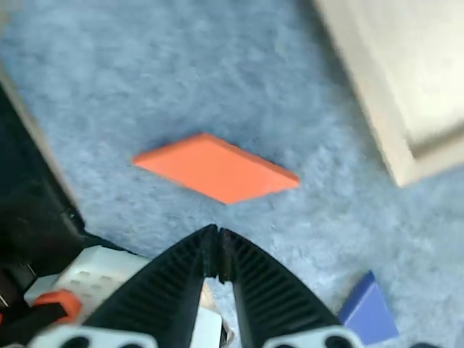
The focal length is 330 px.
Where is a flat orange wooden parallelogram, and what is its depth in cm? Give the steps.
Location: (217, 168)
Edges: (206, 195), (228, 143)
Size in the image = √((228 − 206)² + (195 − 143)²) = 56 px
Real size ≈ 2.6 cm
Depth = focal length × real size / size in the image = 330 × 2.6 / 56 = 15.3 cm
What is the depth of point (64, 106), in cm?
14.0
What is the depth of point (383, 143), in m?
0.134
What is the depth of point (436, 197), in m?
0.154
